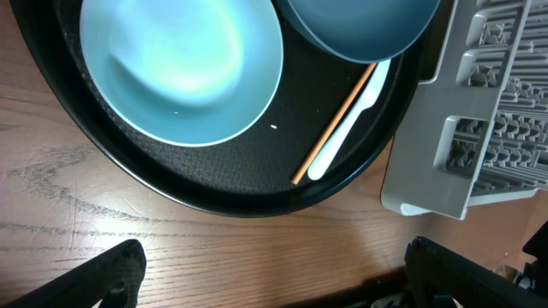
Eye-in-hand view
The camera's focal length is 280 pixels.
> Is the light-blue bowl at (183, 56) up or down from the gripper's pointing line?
For pointing at the light-blue bowl at (183, 56), the required vertical shift in the tool frame is up.
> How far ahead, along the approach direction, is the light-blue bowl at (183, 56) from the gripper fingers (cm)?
It's 14.5 cm.
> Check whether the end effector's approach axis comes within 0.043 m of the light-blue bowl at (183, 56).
No
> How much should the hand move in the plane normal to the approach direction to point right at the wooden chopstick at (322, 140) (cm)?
Shift 4.8 cm to the right and 4.2 cm down.
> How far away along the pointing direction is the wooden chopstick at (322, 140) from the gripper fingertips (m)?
Approx. 0.196 m.
